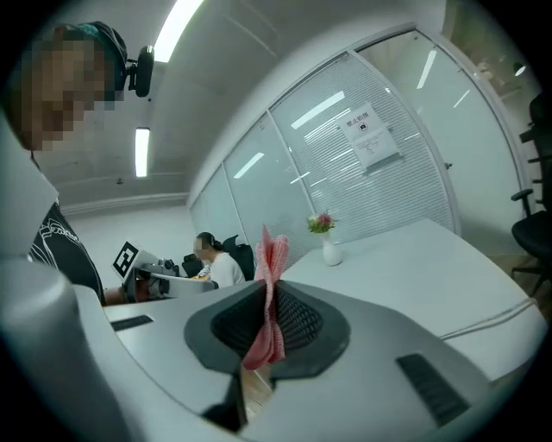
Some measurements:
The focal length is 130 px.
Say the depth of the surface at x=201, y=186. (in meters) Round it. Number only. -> 2.8
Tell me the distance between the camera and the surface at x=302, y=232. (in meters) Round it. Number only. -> 1.4
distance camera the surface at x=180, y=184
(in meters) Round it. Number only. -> 3.6
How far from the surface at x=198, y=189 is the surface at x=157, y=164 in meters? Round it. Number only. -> 1.5
